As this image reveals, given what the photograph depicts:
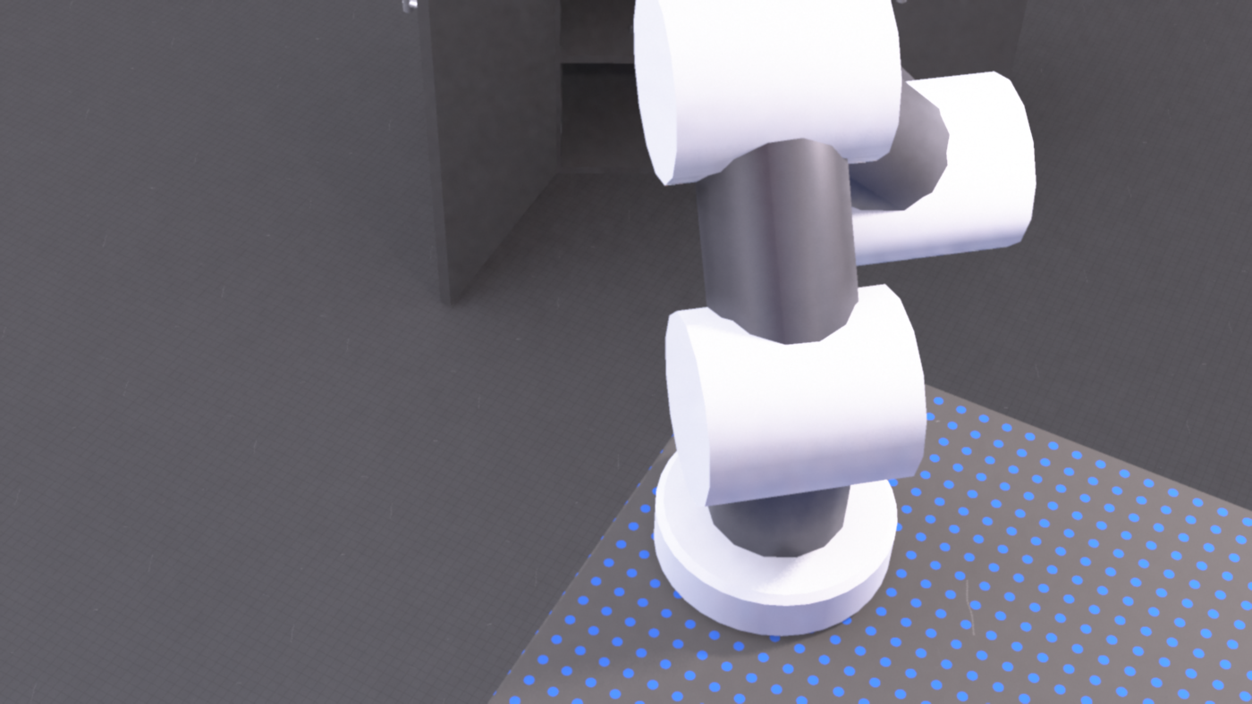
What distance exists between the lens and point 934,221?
36.92 inches

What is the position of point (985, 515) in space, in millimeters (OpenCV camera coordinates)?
(198, 90, 971)

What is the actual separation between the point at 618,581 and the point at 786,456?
15.2 centimetres

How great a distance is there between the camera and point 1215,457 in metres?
1.959

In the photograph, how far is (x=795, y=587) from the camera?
2.926 ft

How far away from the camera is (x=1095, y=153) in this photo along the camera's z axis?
7.597 ft

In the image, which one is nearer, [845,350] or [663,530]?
[845,350]

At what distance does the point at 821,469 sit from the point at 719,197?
0.452 ft

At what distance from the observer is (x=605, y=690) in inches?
34.99

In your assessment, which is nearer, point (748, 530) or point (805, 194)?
point (805, 194)

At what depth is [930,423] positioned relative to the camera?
1.016m

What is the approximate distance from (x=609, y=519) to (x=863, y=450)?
1.064m

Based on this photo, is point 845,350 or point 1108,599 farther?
point 1108,599

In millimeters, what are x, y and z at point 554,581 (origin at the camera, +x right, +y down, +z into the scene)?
(-75, 238, 1825)

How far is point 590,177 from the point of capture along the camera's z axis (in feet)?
7.420

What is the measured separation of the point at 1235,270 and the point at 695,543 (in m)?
1.462

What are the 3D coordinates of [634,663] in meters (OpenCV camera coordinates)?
(0.004, 0.160, 0.900)

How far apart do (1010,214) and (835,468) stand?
0.655ft

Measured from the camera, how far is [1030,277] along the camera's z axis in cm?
215.2

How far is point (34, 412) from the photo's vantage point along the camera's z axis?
1969 mm

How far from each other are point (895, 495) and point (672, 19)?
0.324 meters
